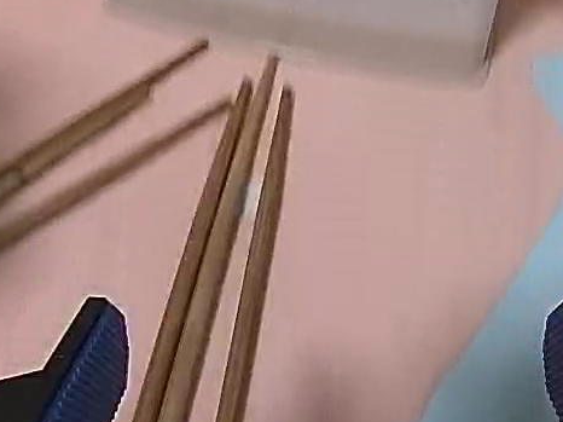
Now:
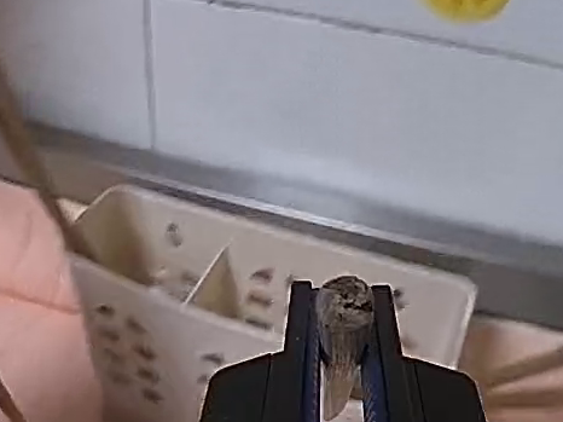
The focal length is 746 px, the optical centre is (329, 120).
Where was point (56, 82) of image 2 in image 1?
out of view
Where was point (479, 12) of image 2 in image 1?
out of view
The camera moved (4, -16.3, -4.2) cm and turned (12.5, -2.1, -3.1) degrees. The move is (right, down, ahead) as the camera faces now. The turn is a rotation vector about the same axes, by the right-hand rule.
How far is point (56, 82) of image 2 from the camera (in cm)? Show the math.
Match in image 1: out of view, so can't triangulate
Depth ≈ 46.3 cm
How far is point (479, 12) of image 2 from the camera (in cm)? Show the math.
Match in image 1: out of view, so can't triangulate
Depth ≈ 36.2 cm
